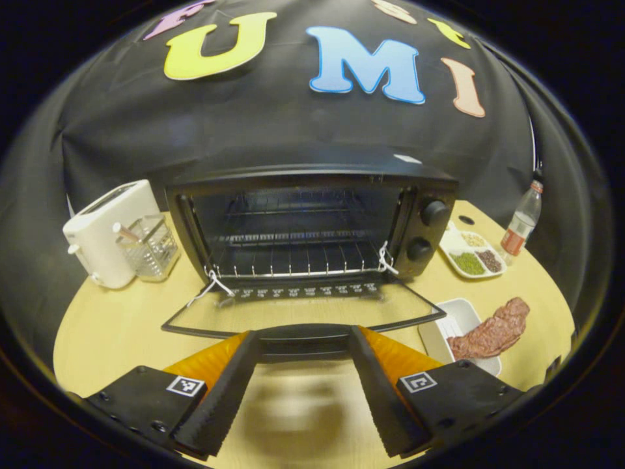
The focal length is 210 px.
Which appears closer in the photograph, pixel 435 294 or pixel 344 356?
pixel 344 356

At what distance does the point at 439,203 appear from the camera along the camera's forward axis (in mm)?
216

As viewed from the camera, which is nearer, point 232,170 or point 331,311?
point 232,170

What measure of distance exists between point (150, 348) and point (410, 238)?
0.399 metres

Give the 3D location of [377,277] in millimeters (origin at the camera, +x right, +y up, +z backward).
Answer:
(101, -75, -304)

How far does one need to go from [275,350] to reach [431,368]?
11.4 cm

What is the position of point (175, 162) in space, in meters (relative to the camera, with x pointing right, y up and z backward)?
(-0.384, 0.237, -0.465)

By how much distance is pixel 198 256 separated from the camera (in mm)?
235

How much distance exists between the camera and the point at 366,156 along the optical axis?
26.7 cm

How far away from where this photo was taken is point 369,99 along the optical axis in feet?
1.431

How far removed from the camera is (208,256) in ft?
0.810

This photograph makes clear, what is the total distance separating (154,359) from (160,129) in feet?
1.995

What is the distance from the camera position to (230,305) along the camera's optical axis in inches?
10.45

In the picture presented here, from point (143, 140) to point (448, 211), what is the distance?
73.0 centimetres

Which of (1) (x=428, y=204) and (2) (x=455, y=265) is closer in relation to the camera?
(1) (x=428, y=204)

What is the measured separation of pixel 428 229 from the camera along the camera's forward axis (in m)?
0.243

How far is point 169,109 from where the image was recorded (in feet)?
1.187

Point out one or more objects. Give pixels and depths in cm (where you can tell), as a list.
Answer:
- white toaster [106,231]
- black electric oven [310,221]
- round wooden table [115,326]
- small bottle [523,221]
- clear utensil holder [149,247]
- white tray [451,319]: 23.5 cm
